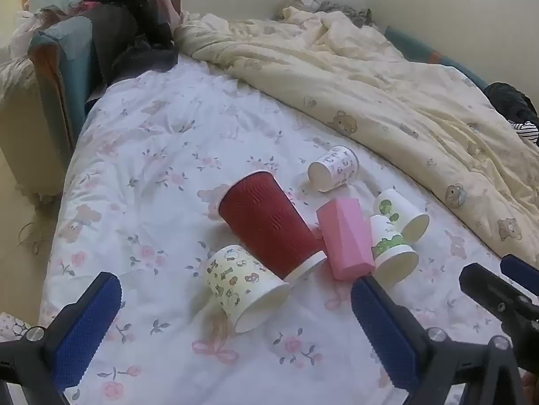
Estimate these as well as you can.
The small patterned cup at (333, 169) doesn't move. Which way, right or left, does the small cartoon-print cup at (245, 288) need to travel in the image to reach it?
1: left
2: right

2

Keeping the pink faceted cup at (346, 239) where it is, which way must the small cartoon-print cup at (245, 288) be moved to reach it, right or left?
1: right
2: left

1

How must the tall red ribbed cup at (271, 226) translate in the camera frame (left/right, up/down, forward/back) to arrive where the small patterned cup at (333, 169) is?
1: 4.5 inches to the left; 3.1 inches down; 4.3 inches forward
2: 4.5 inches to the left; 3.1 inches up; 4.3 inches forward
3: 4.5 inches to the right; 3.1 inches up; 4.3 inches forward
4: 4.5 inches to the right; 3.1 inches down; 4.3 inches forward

3

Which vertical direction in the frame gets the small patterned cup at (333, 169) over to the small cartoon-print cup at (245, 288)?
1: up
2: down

2

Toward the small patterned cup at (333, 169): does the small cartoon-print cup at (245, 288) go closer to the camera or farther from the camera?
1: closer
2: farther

2

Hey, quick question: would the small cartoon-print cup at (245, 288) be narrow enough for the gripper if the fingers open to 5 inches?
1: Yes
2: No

1

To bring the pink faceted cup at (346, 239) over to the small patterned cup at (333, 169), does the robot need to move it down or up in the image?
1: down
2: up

2

